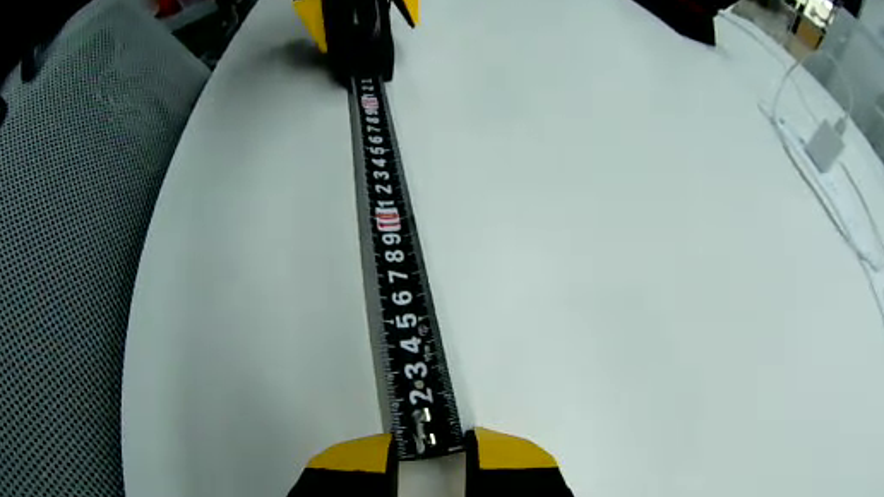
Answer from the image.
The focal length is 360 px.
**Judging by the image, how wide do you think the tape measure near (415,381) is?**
2.6 centimetres.

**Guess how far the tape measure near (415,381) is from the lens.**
12.9 centimetres.

